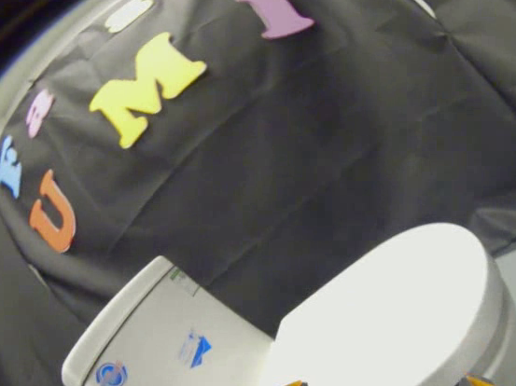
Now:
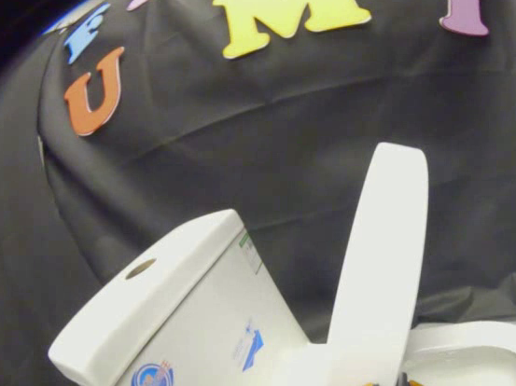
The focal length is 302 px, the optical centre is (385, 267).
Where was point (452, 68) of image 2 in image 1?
[299, 65]
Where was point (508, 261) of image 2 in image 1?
[465, 201]
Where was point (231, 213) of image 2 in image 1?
[159, 258]
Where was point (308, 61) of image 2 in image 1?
[183, 121]
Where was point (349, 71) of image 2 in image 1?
[218, 113]
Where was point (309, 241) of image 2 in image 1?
[273, 261]
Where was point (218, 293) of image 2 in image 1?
[157, 313]
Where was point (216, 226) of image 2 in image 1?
[145, 270]
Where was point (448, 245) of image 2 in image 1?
[394, 215]
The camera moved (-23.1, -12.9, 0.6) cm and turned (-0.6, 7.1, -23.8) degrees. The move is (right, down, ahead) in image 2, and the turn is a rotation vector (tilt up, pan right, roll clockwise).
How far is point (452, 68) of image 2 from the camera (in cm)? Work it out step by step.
In image 1: (299, 65)
Lens distortion: too large to triangulate
Estimated depth ≈ 63.5 cm
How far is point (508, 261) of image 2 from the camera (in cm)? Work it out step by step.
In image 1: (465, 201)
Lens distortion: too large to triangulate
Estimated depth ≈ 104.6 cm
